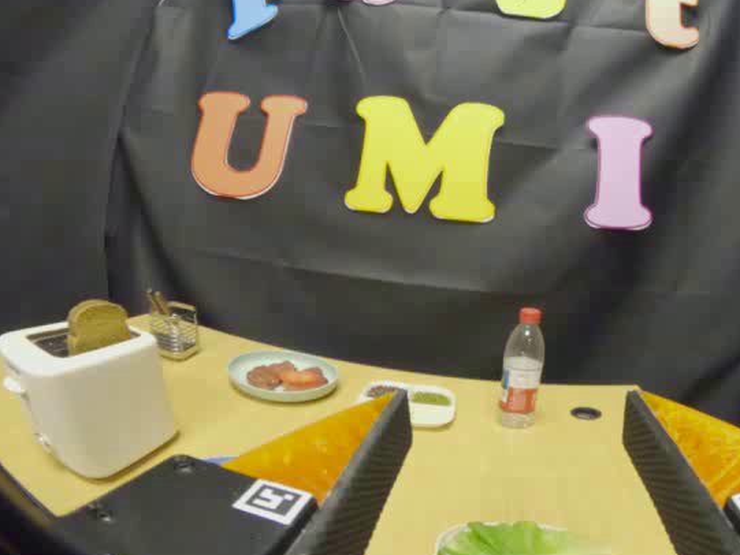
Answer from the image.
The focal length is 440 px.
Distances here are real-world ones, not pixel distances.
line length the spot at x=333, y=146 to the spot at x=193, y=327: 591 millimeters
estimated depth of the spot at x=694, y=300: 838 millimeters
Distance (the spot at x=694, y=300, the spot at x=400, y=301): 707 millimeters
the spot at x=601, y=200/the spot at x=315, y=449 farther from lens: the spot at x=601, y=200
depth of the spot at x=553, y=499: 448 millimeters
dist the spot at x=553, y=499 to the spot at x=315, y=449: 473 millimeters
